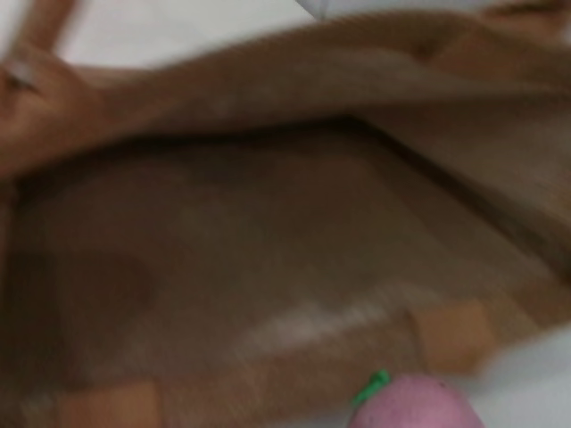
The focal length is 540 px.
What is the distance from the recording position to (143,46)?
1.449ft

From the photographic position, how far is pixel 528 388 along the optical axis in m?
0.296

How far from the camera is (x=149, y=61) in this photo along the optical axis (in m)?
0.432

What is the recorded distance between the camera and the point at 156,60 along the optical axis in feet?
1.428

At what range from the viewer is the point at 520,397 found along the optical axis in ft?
0.955
